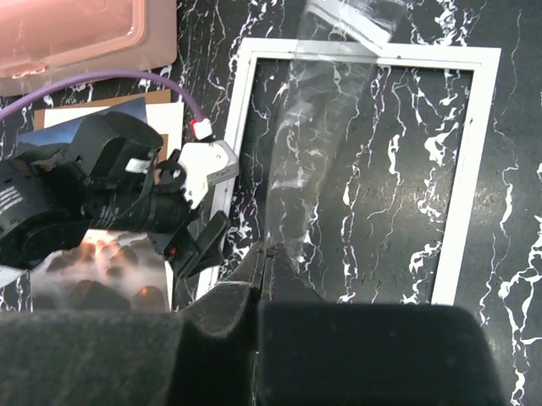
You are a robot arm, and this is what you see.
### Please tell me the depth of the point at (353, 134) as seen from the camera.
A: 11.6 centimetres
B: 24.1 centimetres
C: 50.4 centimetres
C

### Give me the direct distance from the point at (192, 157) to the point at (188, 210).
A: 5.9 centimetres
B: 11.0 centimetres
A

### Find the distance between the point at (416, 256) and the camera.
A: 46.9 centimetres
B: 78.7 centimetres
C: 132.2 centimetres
A

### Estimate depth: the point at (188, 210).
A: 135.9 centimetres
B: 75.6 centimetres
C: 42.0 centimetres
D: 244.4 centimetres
C

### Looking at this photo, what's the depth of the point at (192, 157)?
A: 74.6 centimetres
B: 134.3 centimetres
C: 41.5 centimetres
C

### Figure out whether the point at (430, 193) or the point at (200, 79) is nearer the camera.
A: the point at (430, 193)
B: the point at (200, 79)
A

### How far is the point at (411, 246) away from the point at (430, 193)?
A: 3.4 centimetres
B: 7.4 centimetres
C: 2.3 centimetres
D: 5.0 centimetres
B

